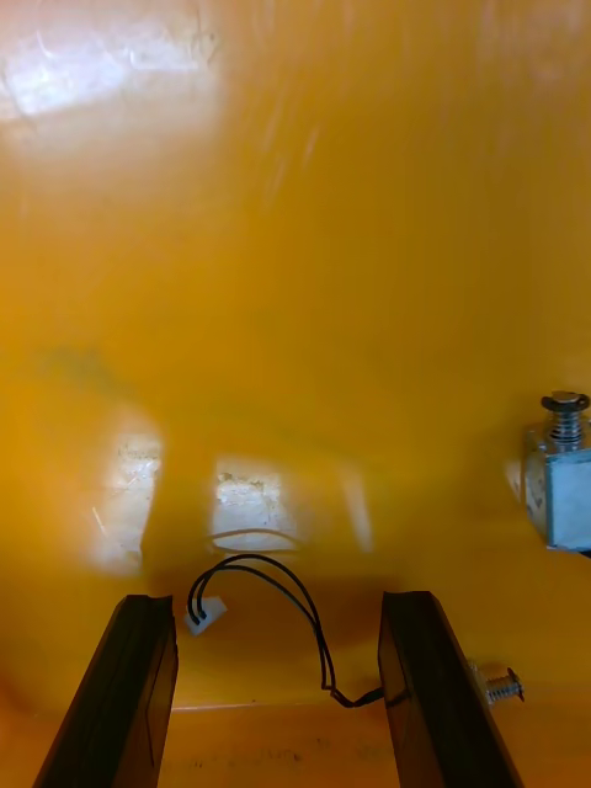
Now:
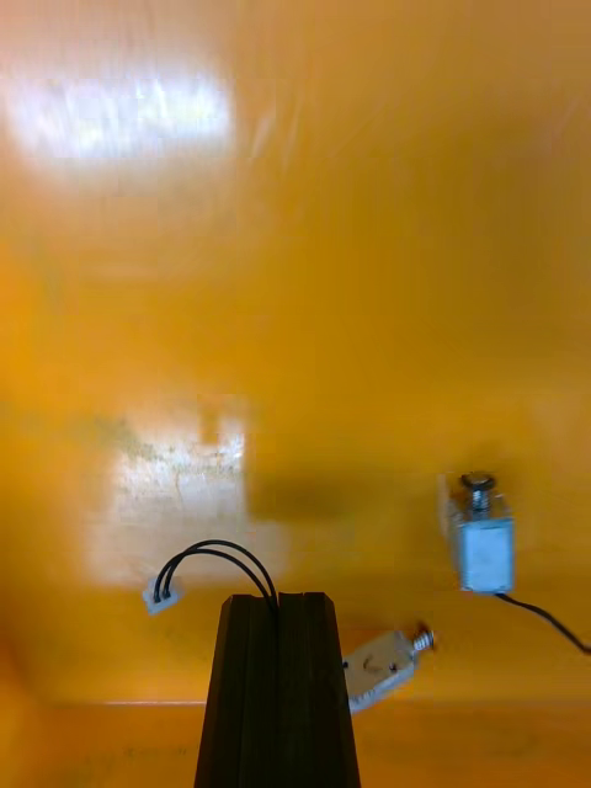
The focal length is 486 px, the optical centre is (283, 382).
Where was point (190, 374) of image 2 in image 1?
[181, 277]
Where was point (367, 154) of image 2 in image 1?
out of view
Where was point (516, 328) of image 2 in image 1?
out of view
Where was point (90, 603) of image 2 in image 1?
[78, 596]
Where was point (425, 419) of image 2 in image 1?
[494, 321]
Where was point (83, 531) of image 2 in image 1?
[60, 504]
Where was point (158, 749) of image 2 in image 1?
[172, 767]
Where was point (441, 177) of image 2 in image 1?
out of view
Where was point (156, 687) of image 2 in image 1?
hidden
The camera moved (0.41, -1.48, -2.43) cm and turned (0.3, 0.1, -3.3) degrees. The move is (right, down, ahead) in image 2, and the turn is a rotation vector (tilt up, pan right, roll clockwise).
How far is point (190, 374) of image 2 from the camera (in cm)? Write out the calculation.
Match in image 1: (181, 277)
Lens distortion: small
Without the rotation = (181, 277) rotated by (-0.3, -0.1, 3.3) degrees = (186, 274)
Shift in y = 274 − 374 = -100 px
Pixels from centre = 274 − 382 = -108 px
Depth = (focal length × move down − pixels from centre × move ahead) ÷ shift = (486 × (-1.48) − (-108) × (-2.43)) ÷ (-100) = (-719.28 − 262.44) ÷ (-100) = -981.72 ÷ (-100) = 9.8 cm
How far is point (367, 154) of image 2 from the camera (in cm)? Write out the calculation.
Match in image 1: out of view, so can't triangulate
Depth by eye ≈ 7.8 cm
